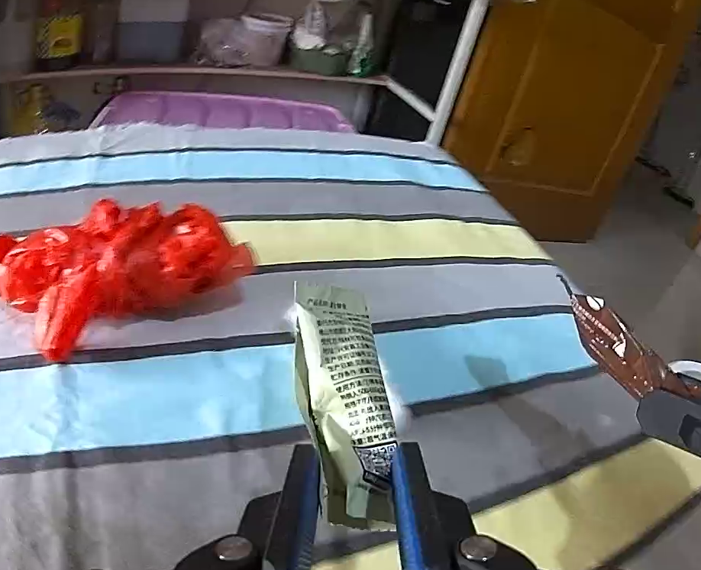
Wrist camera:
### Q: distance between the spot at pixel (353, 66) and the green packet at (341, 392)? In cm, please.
Roughly 112.6 cm in a straight line.

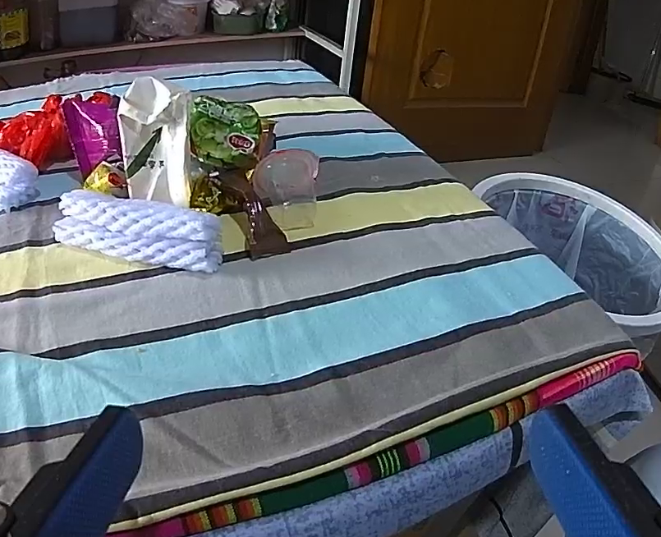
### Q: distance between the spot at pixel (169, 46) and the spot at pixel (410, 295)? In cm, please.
Roughly 120.4 cm in a straight line.

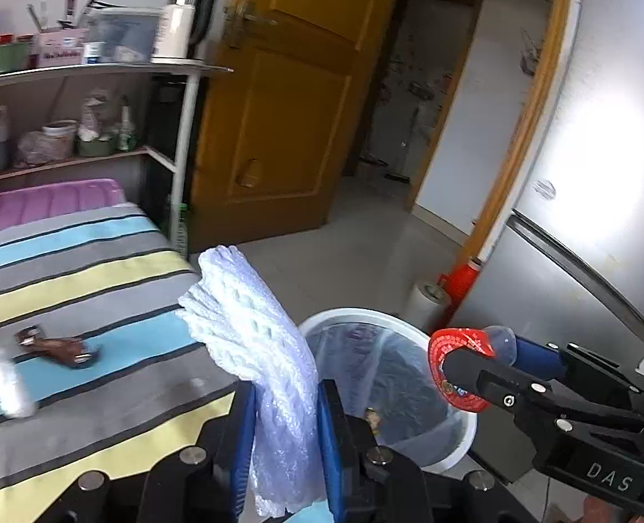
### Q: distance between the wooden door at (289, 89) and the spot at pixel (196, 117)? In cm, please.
Roughly 37.4 cm in a straight line.

